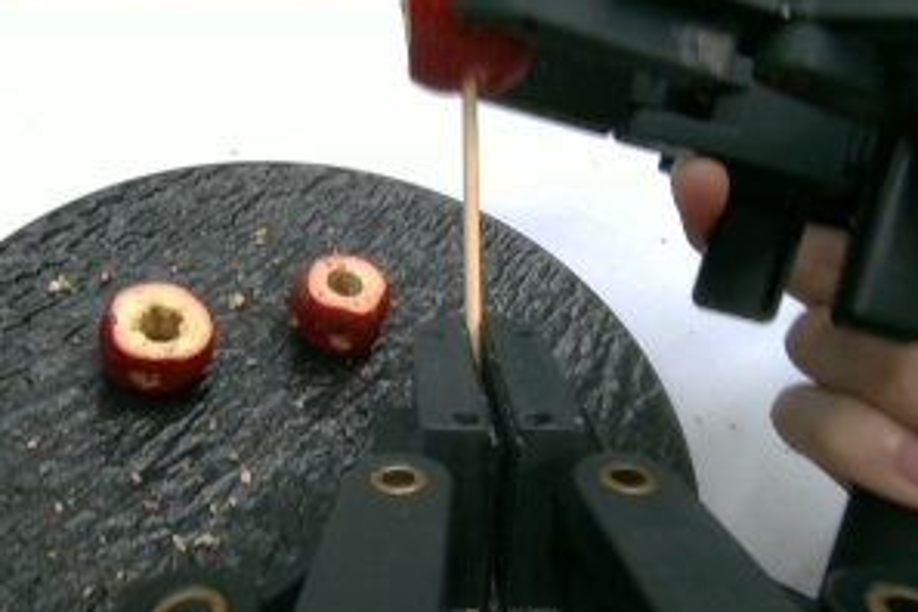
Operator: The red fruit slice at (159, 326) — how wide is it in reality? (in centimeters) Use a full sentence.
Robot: The breadth of the red fruit slice at (159, 326) is about 2.8 centimeters.
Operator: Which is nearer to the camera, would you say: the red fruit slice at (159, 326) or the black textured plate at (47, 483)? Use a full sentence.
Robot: Between the red fruit slice at (159, 326) and the black textured plate at (47, 483), the one closer to the camera is the black textured plate.
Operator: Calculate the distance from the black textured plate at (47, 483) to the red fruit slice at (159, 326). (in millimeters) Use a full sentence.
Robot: The straight-line distance between the black textured plate at (47, 483) and the red fruit slice at (159, 326) is 48 millimeters.
